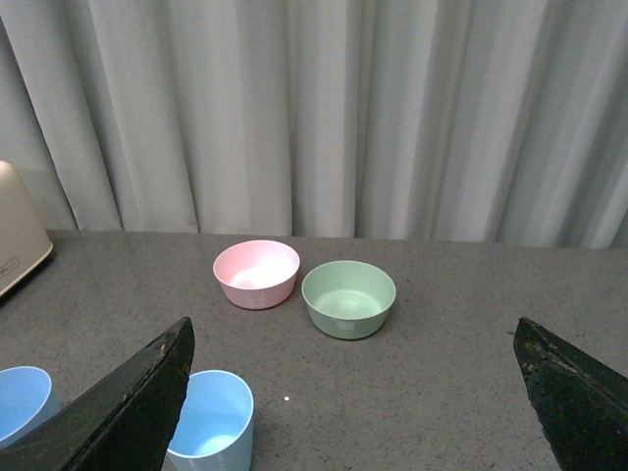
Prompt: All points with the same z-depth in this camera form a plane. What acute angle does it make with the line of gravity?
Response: 29°

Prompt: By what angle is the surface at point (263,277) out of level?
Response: 7°

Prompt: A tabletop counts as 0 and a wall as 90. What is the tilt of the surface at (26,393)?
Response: 76°

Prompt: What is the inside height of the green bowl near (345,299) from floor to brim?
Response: 0.043 metres

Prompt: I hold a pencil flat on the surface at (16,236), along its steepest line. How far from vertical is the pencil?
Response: 1°

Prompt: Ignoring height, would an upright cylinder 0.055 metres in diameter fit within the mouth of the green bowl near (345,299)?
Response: yes

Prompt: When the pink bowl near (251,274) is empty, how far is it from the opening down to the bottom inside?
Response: 0.043 metres

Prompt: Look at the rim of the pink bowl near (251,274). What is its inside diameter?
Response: 0.118 metres

